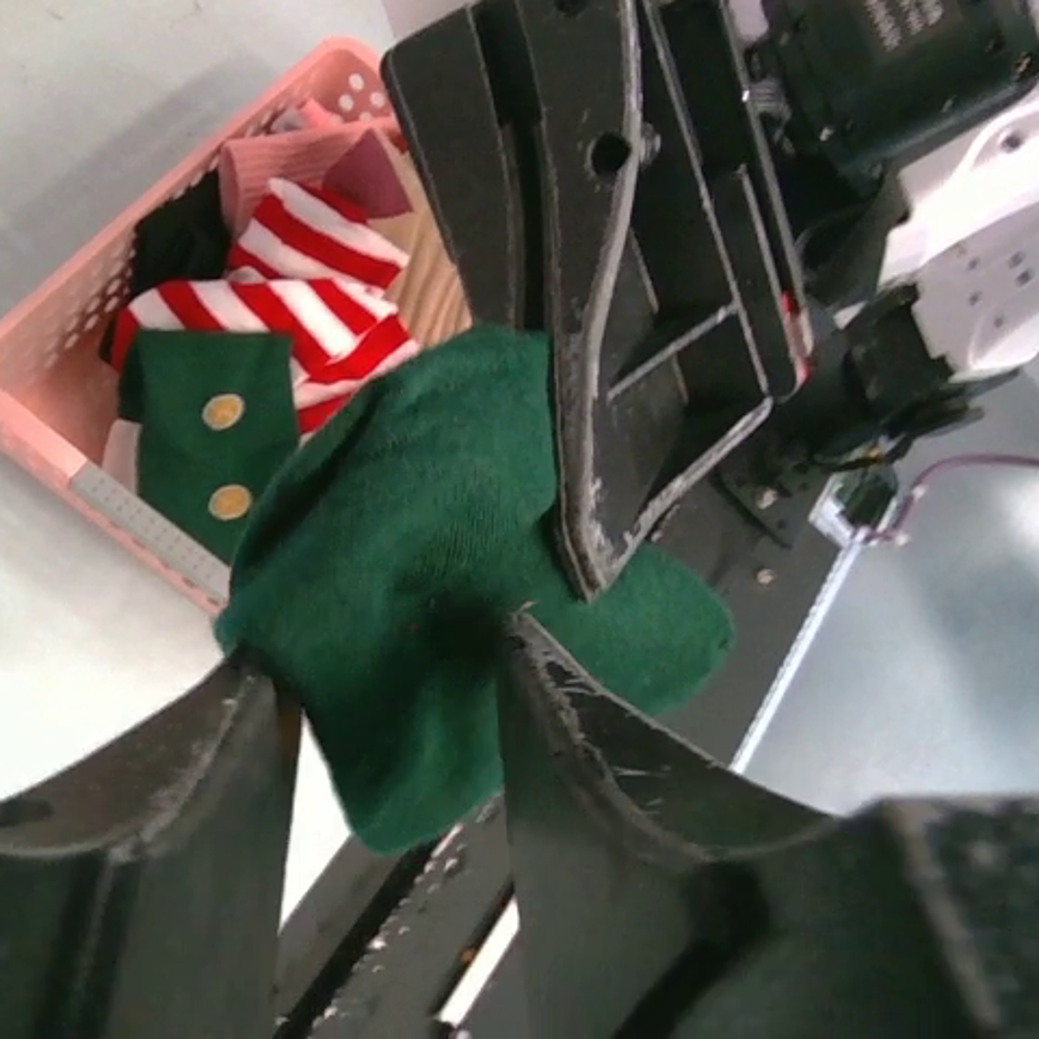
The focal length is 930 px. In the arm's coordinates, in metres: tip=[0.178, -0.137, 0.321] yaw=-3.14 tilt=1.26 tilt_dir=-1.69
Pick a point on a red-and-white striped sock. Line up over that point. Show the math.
Red-and-white striped sock: pixel (297, 304)
Going straight down, the gripper lands at: (397, 634)
Error right in the image ~ 0.034 m, ignoring height (the point only appears left of the landing spot because of the viewpoint)
Error up in the image ~ 0.210 m
Image right, in the arm's axes = (cos(yaw), sin(yaw)) = (cos(-3.14), sin(-3.14)) = (-1.000, -0.002)
Image up, in the arm's axes = (-sin(yaw), cos(yaw)) = (0.002, -1.000)
Move = error right * image right + error up * image up = 0.034 * (-1.000, -0.002) + 0.210 * (0.002, -1.000) = (-0.034, -0.210) m
New position = tip + move = (0.178, -0.137) + (-0.034, -0.210) = (0.144, -0.347) m
Distance to move = sqrt((-0.034)**2 + (-0.210)**2) = 0.213 m
Lined up before the move (within 0.02 m)? 0.213 >= 0.02, so no
